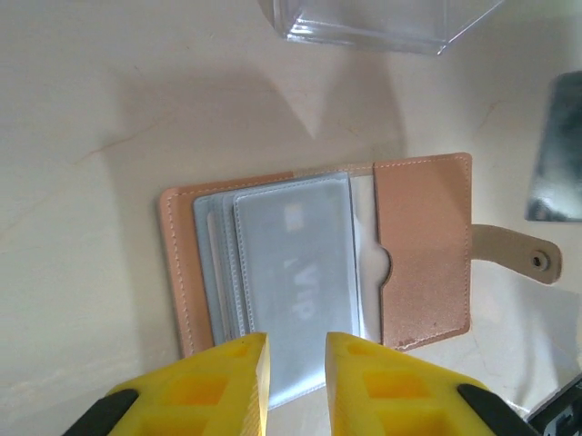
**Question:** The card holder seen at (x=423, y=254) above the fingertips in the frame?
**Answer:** Yes.

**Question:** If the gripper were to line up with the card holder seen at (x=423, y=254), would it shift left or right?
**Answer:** Confirmed: right.

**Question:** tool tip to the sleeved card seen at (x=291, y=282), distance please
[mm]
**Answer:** I estimate 56 mm.

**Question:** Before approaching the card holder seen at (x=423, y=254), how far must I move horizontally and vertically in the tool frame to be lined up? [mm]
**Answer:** Go 66 mm right and 26 mm down.

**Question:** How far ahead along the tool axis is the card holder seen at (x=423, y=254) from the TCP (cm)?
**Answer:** Approximately 9.0 cm.

